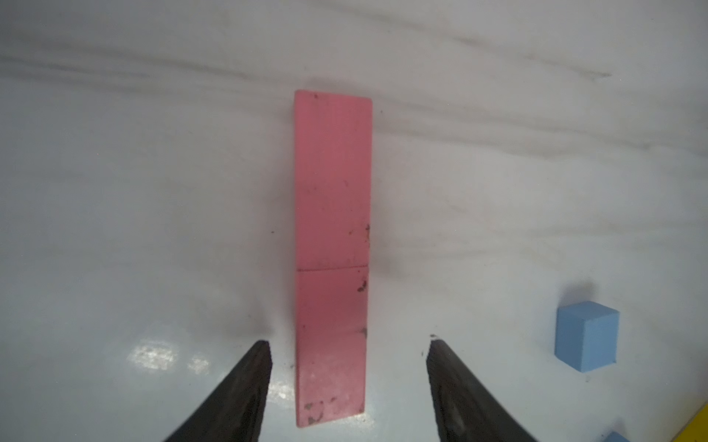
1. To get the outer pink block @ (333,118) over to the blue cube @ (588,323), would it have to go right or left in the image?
right
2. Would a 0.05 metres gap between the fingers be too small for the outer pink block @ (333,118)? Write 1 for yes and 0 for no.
0
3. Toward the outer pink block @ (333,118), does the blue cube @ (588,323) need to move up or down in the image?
up
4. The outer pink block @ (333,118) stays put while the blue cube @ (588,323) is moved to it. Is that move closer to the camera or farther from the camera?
closer
